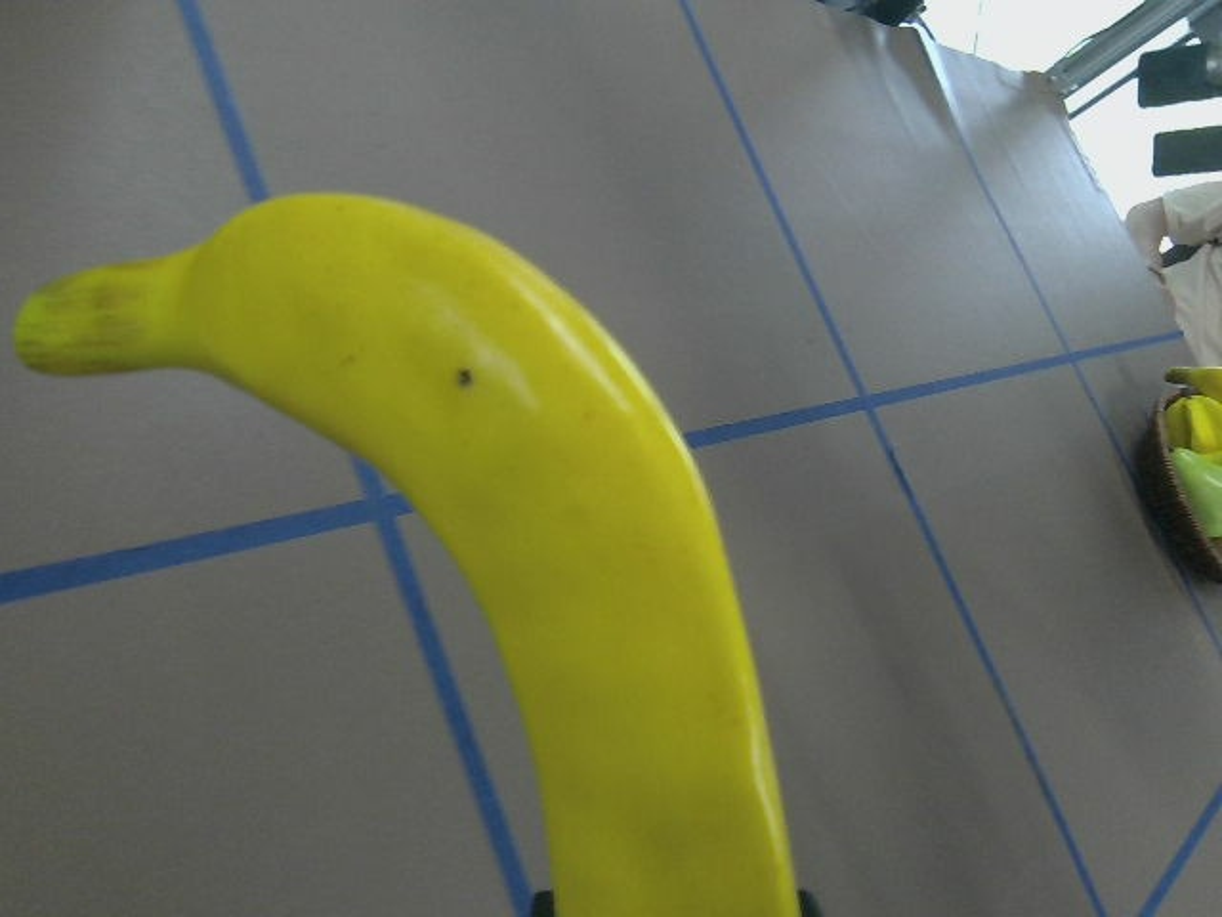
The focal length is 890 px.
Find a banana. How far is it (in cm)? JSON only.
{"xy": [384, 323], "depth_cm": 12.0}
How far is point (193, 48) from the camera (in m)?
0.408
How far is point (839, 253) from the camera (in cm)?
70.0
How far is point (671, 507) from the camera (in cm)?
12.1
